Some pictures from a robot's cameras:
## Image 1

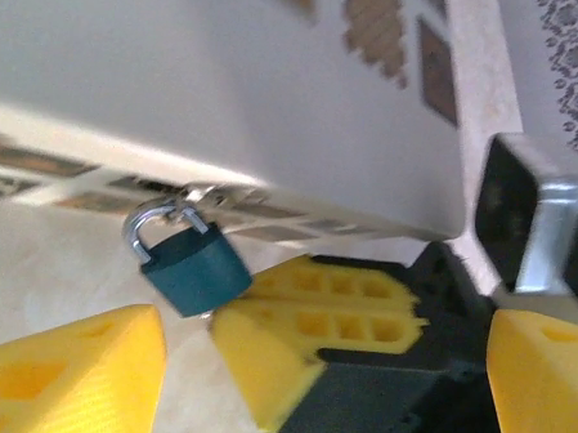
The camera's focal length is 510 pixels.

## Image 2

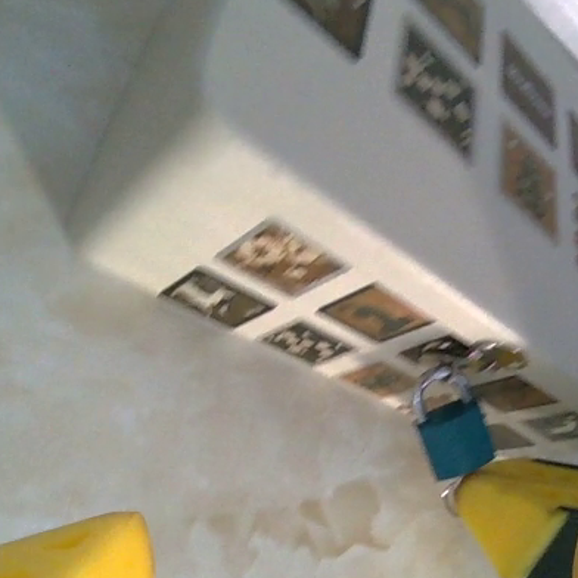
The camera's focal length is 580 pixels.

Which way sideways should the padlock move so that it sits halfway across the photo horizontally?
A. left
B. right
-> A. left
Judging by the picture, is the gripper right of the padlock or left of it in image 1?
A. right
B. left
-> A. right
